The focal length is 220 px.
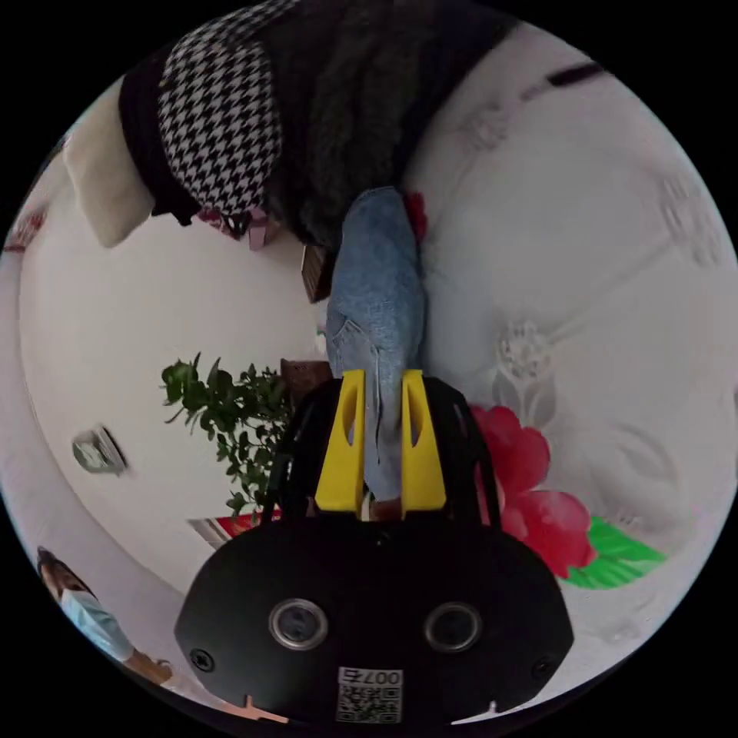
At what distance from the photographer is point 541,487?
0.345ft

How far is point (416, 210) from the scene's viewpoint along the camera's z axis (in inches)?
7.13
